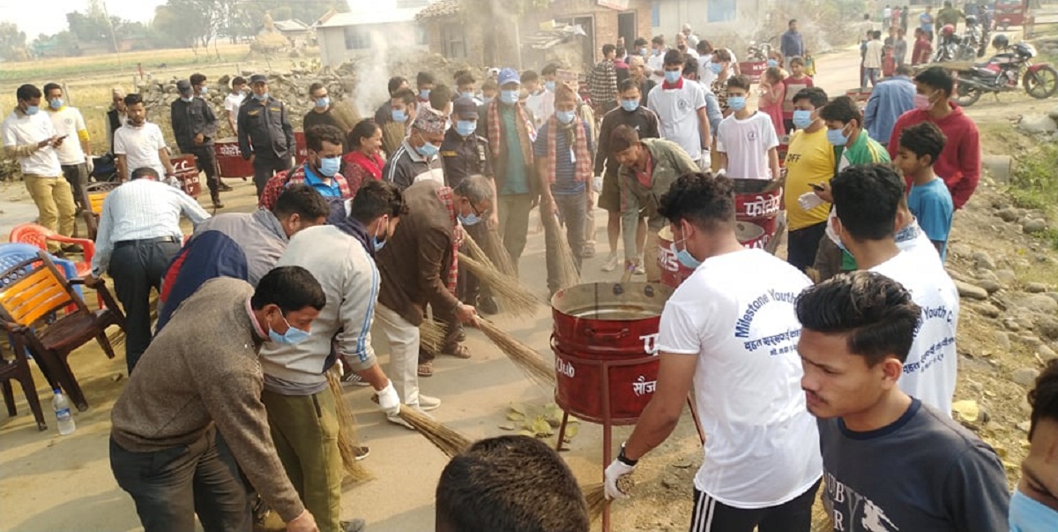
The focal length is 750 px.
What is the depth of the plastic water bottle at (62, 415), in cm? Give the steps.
Edges: (57, 391), (69, 434)
Real size ≈ 31.3 cm
Size in the image = √((69 − 57)² + (434 − 391)²) = 45 px
Depth = focal length × real size ÷ size in the image = 750 × 31.3 ÷ 45 = 521.7 cm
